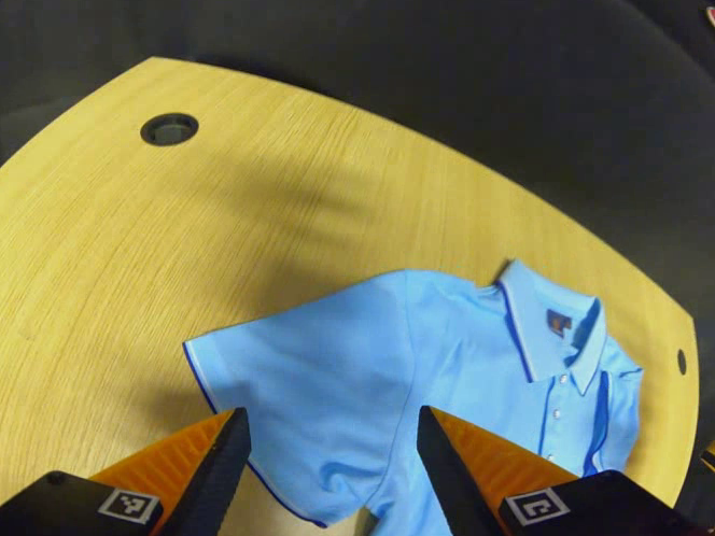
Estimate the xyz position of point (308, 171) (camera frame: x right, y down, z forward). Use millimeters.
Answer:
(-40, -93, 278)

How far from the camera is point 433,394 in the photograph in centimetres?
20.5

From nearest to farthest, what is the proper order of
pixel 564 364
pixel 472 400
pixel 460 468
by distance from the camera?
pixel 460 468, pixel 472 400, pixel 564 364

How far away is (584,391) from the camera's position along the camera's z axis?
256 mm

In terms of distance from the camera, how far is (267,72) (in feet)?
1.178

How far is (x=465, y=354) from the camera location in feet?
0.757

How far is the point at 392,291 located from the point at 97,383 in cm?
20.6

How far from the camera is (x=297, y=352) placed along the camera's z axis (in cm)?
20.0

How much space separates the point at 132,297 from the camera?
0.183 metres

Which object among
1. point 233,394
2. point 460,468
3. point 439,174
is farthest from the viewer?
point 439,174

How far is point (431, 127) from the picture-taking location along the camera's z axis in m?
0.386

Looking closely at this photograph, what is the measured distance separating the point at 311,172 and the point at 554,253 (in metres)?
0.273

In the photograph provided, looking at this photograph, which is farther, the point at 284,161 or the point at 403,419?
the point at 284,161

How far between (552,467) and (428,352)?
139mm

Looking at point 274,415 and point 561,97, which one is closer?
point 274,415

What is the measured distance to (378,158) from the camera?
0.314 meters

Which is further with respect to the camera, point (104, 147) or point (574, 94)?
point (574, 94)

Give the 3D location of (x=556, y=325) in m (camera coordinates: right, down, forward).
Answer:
(0.183, 0.057, 0.274)

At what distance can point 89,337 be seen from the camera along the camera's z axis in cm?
16.1

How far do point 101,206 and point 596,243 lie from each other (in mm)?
550

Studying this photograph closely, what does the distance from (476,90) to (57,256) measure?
0.430 m

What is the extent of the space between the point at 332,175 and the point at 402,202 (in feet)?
0.216

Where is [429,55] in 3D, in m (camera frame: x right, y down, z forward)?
(0.081, -0.260, 0.299)
